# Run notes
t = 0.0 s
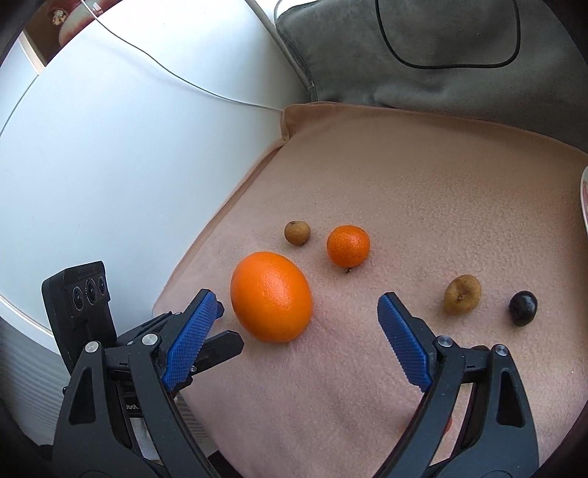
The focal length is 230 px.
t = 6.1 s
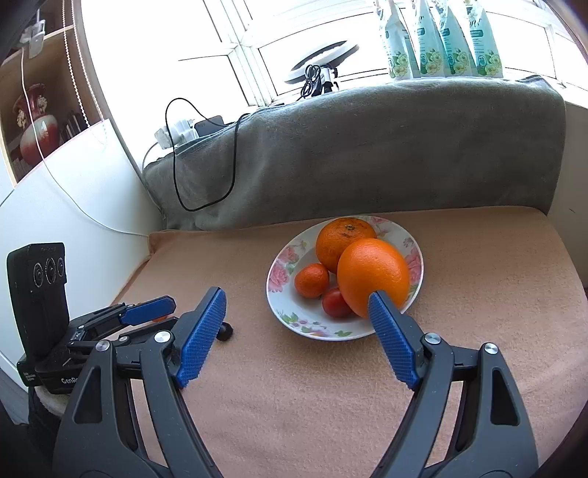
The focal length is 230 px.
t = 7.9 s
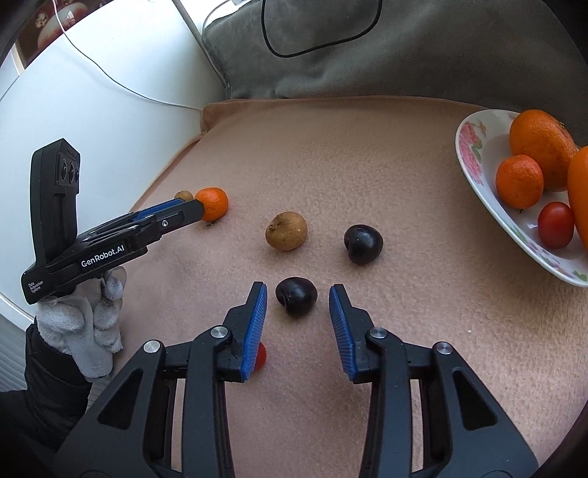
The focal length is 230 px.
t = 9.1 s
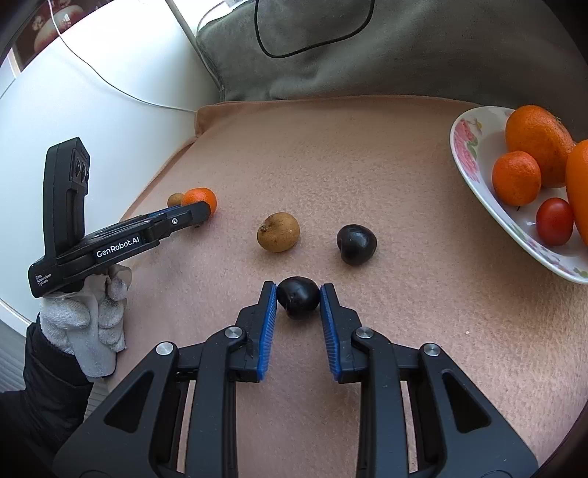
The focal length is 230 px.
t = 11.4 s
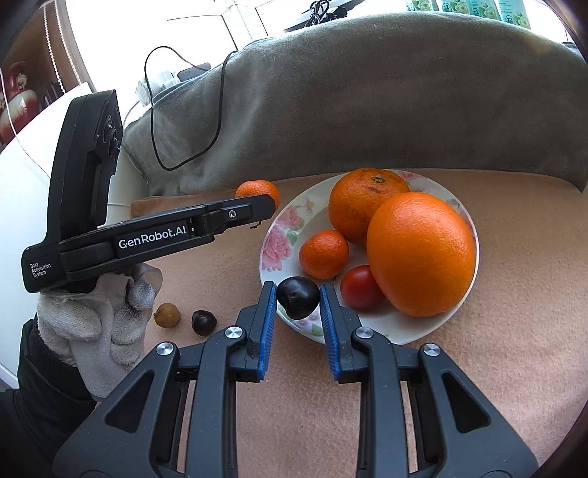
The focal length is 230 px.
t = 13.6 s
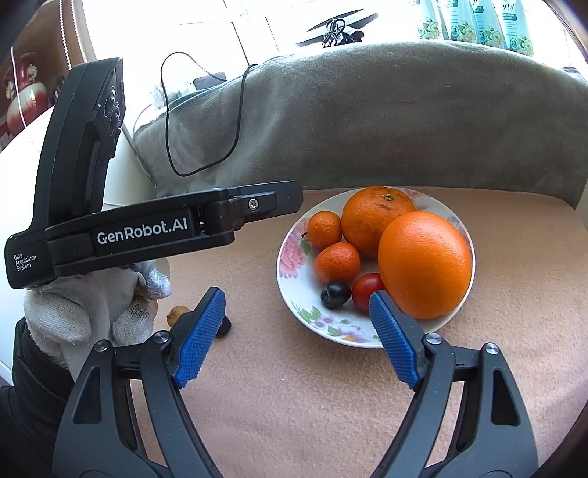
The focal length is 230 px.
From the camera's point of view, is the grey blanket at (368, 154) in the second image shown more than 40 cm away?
No
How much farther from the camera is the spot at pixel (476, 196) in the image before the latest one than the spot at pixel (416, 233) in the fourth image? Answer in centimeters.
4.4 cm
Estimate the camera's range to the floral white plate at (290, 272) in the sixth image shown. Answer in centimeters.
20.2 cm
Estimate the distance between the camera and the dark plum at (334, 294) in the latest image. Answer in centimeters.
16.7 cm
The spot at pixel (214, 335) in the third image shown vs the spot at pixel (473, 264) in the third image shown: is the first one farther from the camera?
No
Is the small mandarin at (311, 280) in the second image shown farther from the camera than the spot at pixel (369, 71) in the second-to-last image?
Yes
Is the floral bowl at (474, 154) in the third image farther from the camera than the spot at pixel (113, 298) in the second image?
No
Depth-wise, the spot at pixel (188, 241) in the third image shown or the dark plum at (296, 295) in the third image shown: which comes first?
The dark plum at (296, 295) in the third image shown
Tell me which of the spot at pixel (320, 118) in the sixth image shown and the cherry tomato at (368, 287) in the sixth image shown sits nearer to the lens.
The cherry tomato at (368, 287) in the sixth image shown
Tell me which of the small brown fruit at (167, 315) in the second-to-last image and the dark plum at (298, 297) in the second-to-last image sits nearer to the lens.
The dark plum
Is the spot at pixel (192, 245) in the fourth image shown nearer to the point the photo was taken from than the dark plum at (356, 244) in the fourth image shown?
No
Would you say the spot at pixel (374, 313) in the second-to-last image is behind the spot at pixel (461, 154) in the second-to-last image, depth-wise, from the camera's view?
No
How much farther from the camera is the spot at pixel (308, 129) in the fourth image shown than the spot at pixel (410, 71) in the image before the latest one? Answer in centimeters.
10.4 cm
